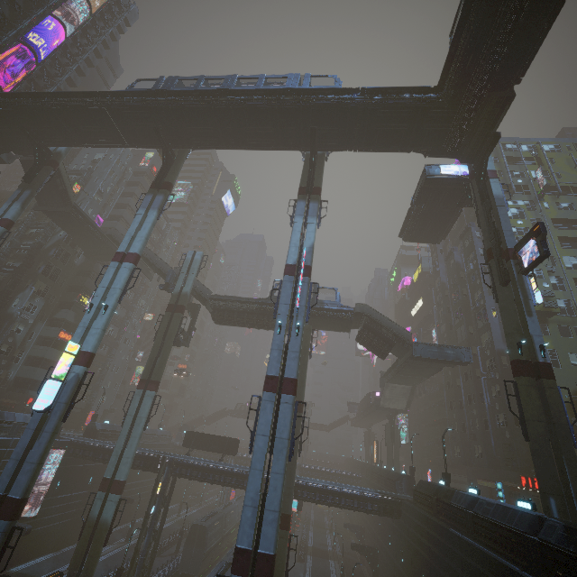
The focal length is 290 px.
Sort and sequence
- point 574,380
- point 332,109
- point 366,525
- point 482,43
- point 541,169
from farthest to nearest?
point 366,525 > point 541,169 > point 574,380 > point 332,109 > point 482,43

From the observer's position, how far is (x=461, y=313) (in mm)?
42406

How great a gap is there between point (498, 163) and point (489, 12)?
3043 cm

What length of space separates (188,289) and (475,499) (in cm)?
3297

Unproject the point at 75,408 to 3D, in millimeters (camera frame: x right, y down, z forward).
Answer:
(-37646, 21250, 50938)

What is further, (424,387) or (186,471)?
(424,387)

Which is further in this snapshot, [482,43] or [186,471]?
[186,471]

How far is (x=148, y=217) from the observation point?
2772cm

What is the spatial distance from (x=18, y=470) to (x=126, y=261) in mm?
15831

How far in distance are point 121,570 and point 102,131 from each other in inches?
1729

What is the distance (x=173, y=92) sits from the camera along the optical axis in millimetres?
26500

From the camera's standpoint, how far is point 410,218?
35312mm

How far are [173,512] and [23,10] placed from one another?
84.1 m

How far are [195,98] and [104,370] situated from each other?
166 ft

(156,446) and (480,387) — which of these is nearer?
(480,387)

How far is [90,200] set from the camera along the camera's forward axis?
48625mm

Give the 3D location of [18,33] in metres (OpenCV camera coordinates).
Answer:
(-31.94, -30.13, 34.12)

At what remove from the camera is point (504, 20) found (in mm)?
18141

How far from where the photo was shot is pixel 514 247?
22.1m

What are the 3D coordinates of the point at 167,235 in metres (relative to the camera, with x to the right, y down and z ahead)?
(-31.37, -13.64, 74.62)

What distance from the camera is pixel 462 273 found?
44.6 m

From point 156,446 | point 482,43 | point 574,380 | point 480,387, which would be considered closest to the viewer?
point 482,43

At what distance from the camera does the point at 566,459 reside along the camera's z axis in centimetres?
1595
